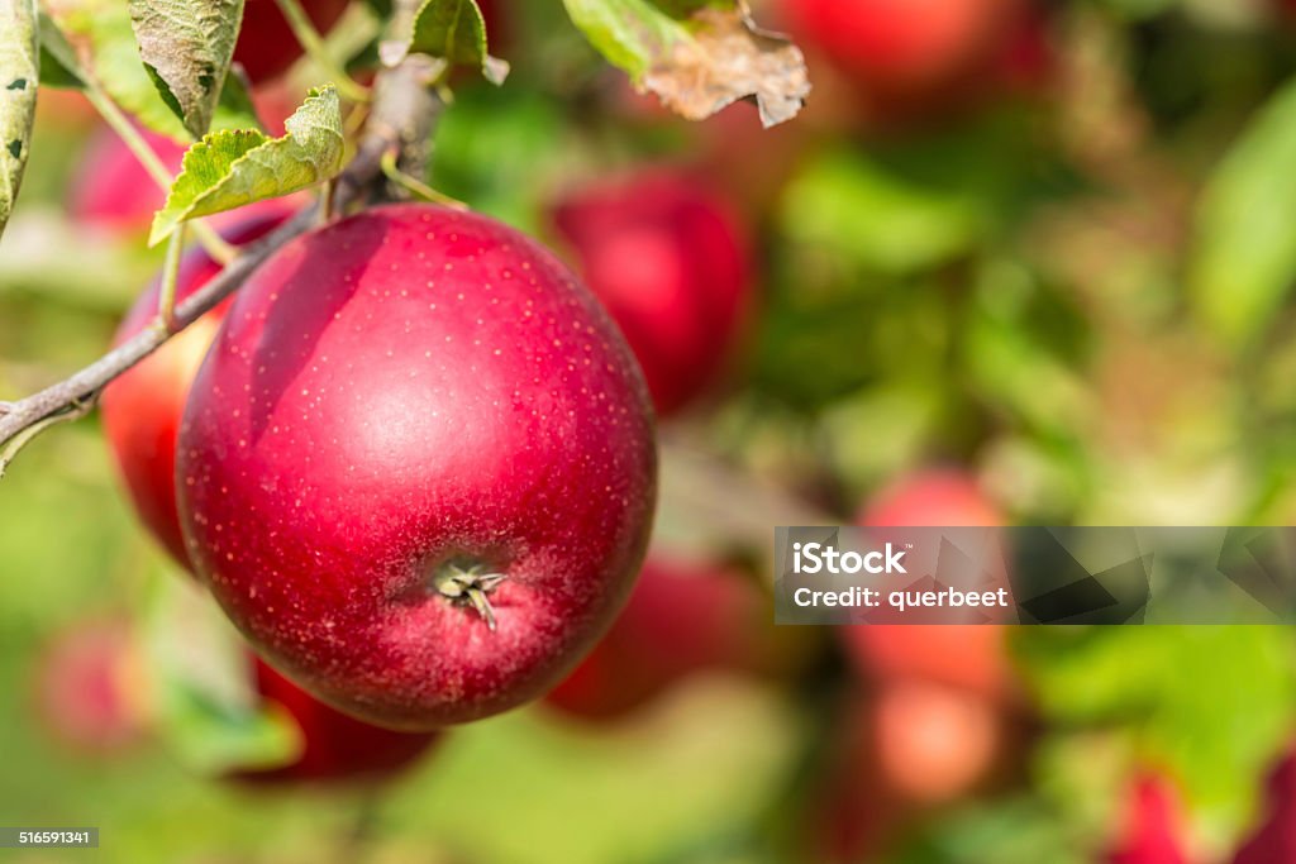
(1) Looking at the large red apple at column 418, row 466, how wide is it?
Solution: Maybe 7.2 cm.
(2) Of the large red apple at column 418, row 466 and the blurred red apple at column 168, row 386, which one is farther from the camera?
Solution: The more distant is the blurred red apple.
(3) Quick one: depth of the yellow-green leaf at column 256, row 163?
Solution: About 30.3 cm from the camera.
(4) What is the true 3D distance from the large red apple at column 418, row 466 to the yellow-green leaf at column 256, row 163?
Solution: Looks like 4.5 cm.
